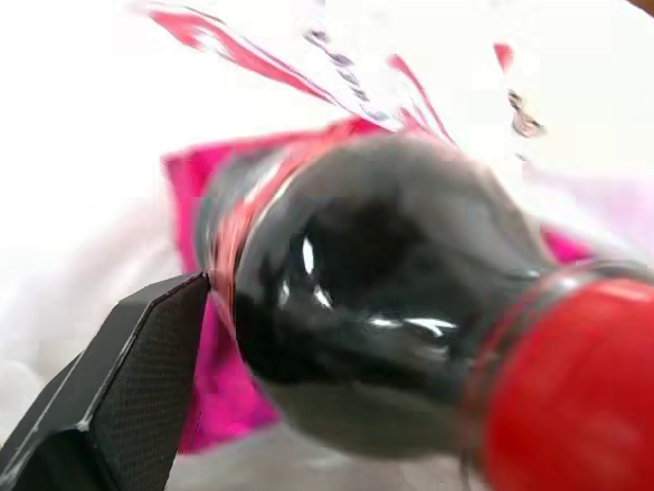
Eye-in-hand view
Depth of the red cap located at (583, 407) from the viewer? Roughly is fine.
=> about 0.05 metres
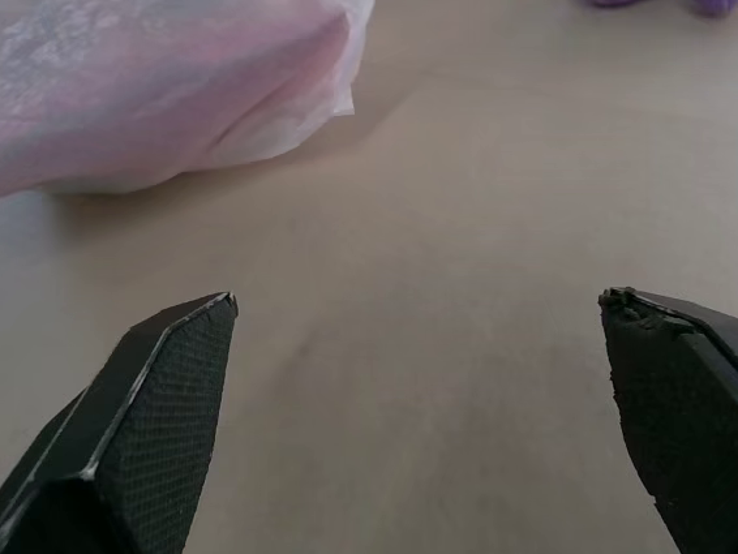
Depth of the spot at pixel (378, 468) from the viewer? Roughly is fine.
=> about 0.11 metres
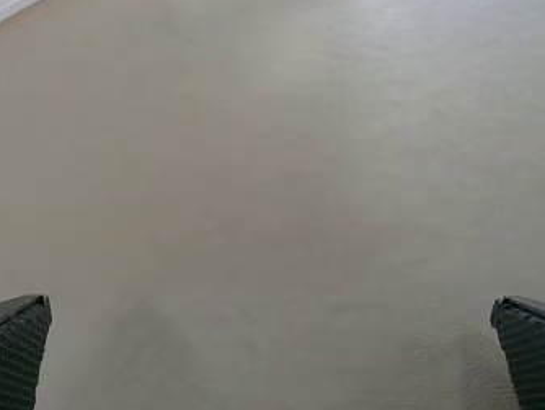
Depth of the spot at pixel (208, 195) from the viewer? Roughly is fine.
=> about 0.14 metres
